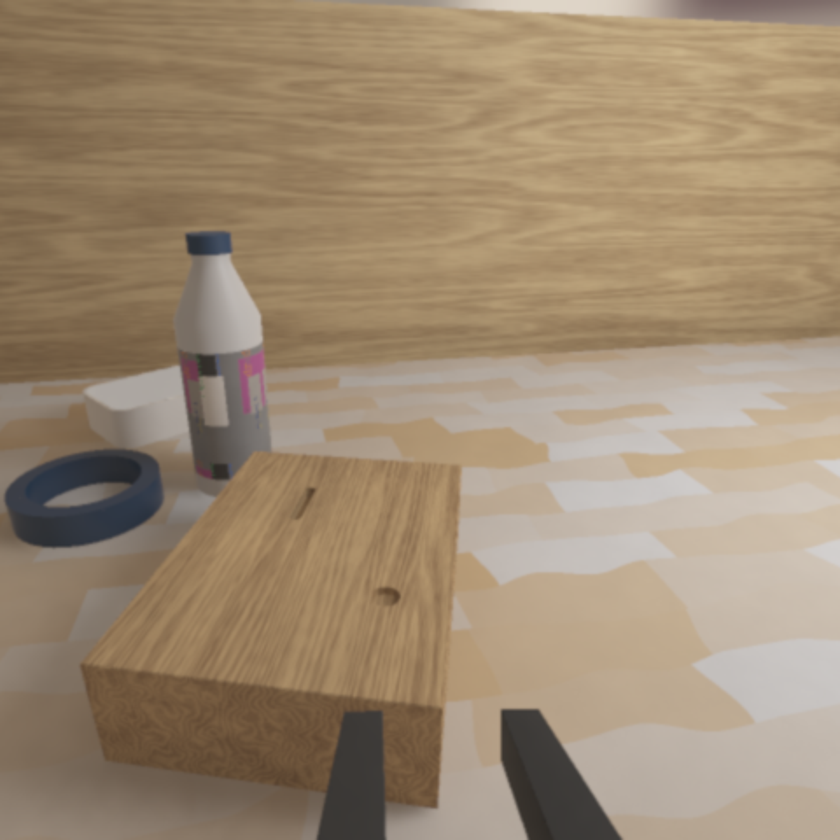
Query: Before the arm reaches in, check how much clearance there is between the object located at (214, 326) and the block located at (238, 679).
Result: 37 millimeters
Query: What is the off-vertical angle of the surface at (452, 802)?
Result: 90 deg
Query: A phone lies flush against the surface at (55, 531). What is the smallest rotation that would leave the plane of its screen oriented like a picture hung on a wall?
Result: 0 deg
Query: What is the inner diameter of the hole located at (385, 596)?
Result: 13 millimeters
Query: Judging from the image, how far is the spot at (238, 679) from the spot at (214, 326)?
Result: 247 millimeters
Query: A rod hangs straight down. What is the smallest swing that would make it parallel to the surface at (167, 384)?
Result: 0 deg
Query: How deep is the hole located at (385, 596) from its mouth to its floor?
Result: 4 millimeters
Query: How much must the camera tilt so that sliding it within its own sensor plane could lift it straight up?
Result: 23 deg
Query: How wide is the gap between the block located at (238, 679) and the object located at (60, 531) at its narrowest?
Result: 77 millimeters
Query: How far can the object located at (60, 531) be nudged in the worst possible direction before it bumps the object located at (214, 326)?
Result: 25 millimeters
